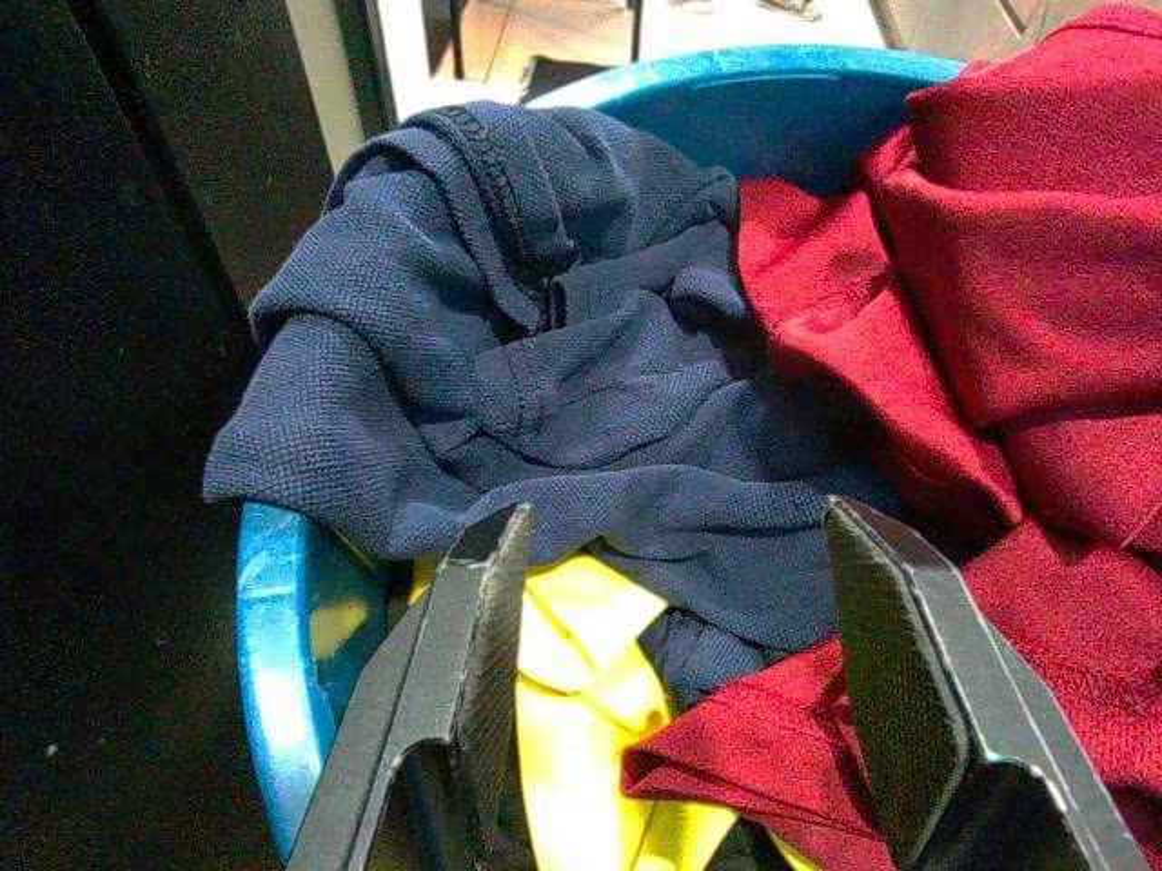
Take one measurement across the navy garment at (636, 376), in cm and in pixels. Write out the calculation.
True size: about 15.1 cm
Edge pixels: (277, 273), (841, 435)
Size in the image = sqrt((841 - 277)^2 + (435 - 273)^2) = 587 px
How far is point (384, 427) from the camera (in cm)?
17.0
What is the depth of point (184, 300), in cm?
23.1
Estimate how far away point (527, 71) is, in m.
1.425
